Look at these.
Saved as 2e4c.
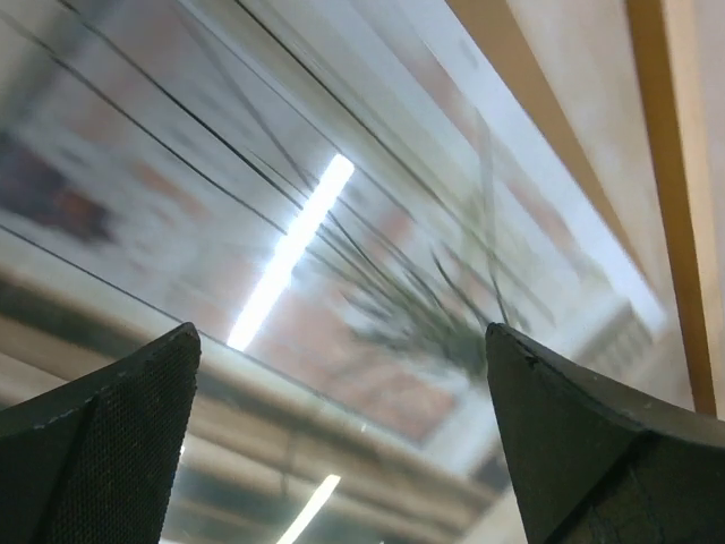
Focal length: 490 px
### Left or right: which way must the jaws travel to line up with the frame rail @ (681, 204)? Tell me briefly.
Right, judging by the image.

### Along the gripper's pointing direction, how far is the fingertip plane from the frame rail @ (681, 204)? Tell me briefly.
Close to 12.7 cm.

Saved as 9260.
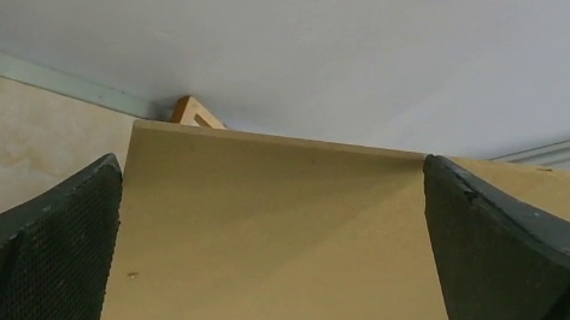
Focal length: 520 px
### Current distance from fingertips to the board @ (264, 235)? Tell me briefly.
Estimated at 4.0 cm.

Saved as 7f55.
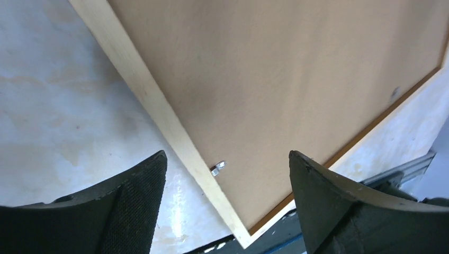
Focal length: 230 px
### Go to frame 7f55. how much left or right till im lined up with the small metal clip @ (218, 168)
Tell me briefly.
For the small metal clip @ (218, 168): 1.0 cm to the left.

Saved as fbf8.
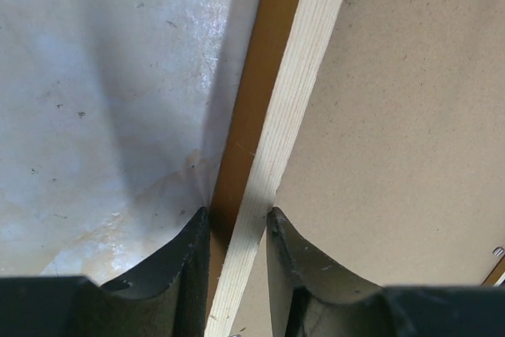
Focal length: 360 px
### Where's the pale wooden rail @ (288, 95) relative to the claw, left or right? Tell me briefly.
Right, as far as I can tell.

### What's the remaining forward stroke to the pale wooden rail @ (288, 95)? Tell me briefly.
Close to 1.2 cm.

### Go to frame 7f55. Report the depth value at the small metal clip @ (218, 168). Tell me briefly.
That's 22.4 cm.

